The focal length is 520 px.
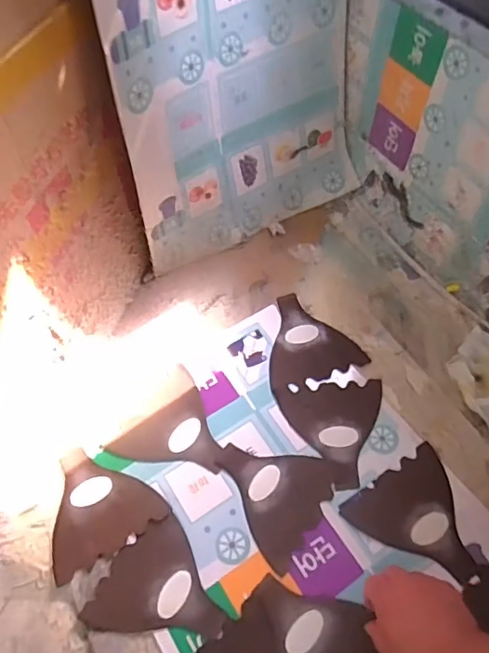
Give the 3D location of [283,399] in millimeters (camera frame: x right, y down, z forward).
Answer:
(51, 96, 681)

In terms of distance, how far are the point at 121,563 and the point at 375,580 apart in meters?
0.278

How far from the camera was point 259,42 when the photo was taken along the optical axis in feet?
2.163

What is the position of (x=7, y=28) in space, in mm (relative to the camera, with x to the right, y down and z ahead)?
(-197, -248, 430)

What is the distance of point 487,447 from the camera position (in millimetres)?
642

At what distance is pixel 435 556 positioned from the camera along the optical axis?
1.914 feet

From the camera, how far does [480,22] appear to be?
0.557 meters

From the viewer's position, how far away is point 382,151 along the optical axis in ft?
2.557

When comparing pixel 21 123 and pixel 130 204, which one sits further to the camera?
pixel 130 204

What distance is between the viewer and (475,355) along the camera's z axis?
2.314ft

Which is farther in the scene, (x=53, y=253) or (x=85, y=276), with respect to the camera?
(x=85, y=276)

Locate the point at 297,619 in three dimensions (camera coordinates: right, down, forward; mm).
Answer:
(57, 313, 554)

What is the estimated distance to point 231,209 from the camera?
31.07 inches

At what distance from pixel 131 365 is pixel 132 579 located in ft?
0.842

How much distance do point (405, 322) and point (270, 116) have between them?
1.150 feet

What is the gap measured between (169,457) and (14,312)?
9.82 inches

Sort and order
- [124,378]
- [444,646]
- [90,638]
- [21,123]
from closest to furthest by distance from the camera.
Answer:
[444,646] < [21,123] < [90,638] < [124,378]

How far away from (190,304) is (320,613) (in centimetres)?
43.1

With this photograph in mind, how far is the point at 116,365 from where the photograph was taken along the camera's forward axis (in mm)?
680

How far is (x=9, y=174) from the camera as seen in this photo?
48.6cm

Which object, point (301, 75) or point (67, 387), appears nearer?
point (67, 387)

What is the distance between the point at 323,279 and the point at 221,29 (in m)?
0.357

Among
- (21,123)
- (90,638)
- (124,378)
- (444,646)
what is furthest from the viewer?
(124,378)
